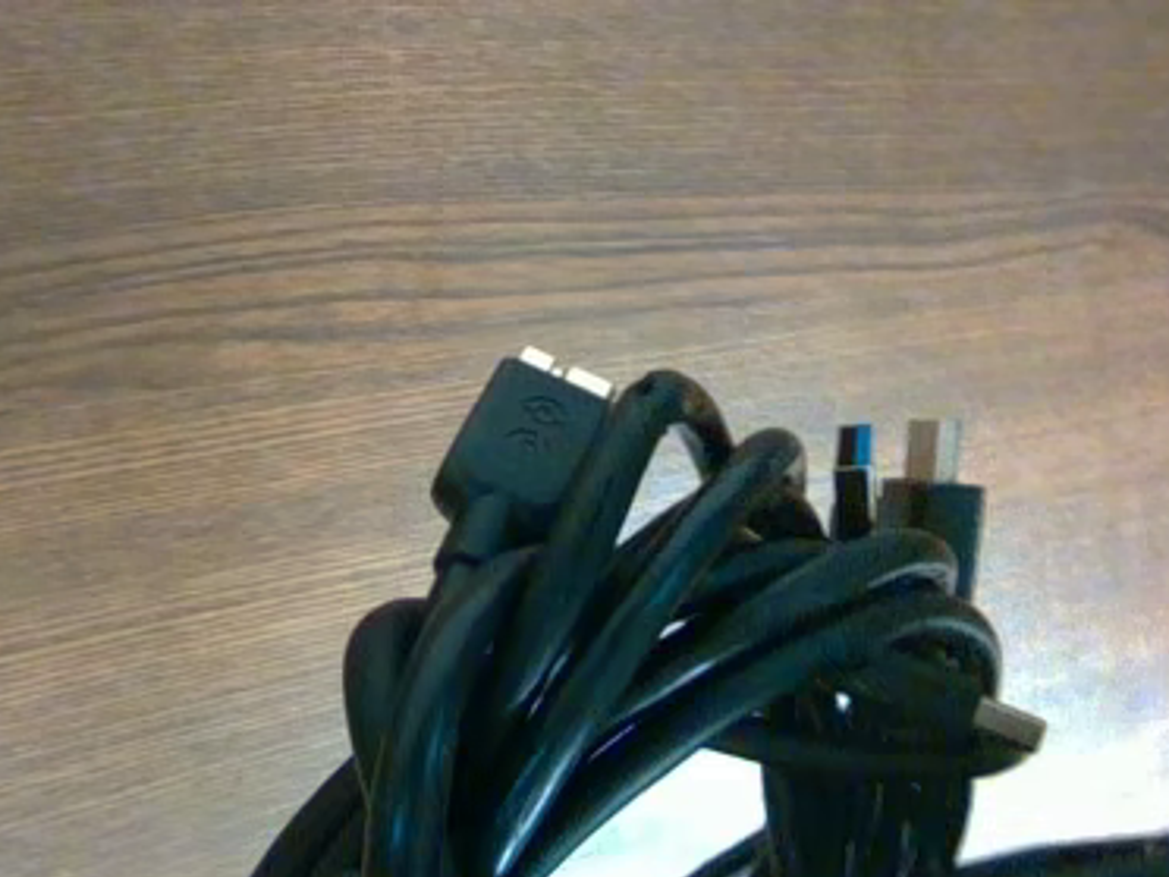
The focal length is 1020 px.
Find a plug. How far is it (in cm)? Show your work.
Location: (529, 429)
Edge pixels: (454, 440), (564, 495)
Apparent size = √((564 - 454)² + (495 - 440)²) = 123 px
Physical size ≈ 1.3 cm
Depth = focal length · physical size / apparent size = 1020 · 1.3 / 123 = 10.8 cm
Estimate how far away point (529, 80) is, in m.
0.32
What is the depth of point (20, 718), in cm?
27.5
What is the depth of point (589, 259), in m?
0.33
